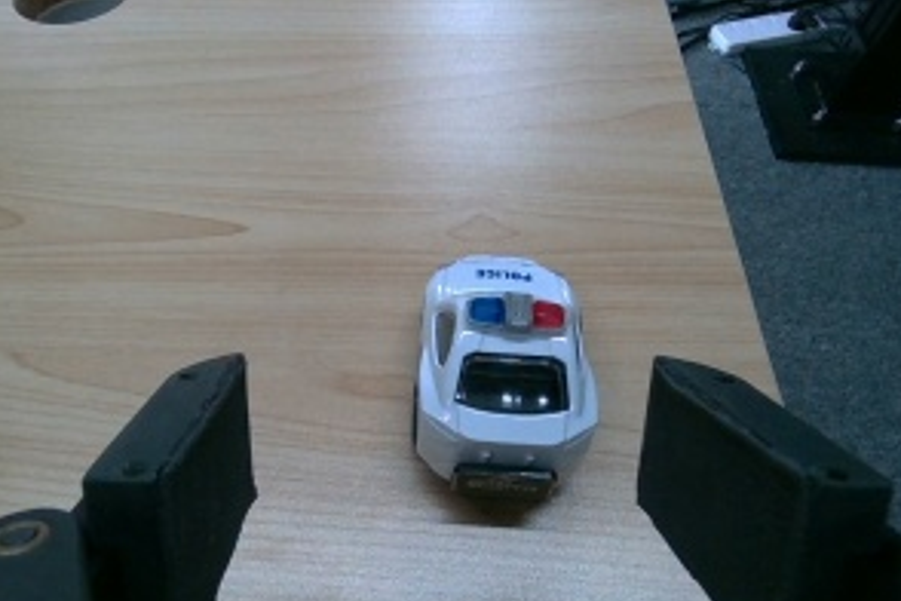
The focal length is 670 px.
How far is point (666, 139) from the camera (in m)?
0.230
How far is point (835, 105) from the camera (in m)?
1.154
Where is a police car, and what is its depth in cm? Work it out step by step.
Pixel: (504, 378)
Opposite edges: (417, 368), (597, 384)
Apparent span = √((597 - 417)² + (384 - 368)²) = 181 px
Physical span ≈ 4.0 cm
Distance from the camera = focal length · physical span / apparent span = 670 · 4.0 / 181 = 14.8 cm
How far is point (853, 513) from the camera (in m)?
0.067
